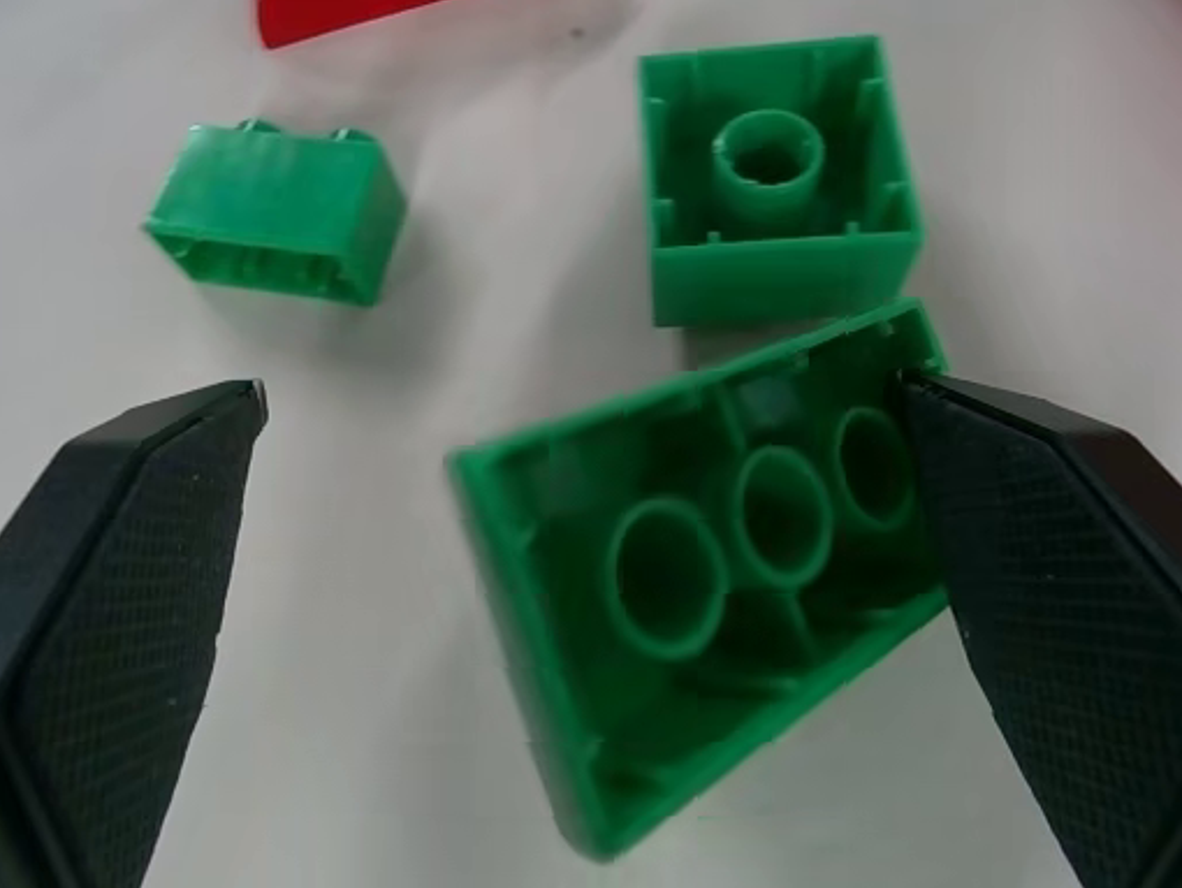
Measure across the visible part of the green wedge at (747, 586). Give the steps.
Real size ≈ 3.4 cm
Edges: (676, 379), (794, 721)
Size in pixels = sqrt((794 - 676)^2 + (721 - 379)^2) = 362 px
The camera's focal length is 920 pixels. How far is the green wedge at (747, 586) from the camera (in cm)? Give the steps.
Distance from the camera = focal length * real size / size in pixels = 920 * 3.4 / 362 = 8.6 cm
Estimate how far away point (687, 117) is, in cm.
12.8
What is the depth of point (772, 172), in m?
0.125
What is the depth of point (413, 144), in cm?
15.5
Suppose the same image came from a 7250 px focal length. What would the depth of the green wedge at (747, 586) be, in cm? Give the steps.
Distance from the camera = focal length * real size / size in pixels = 7250 * 3.4 / 362 = 68.1 cm
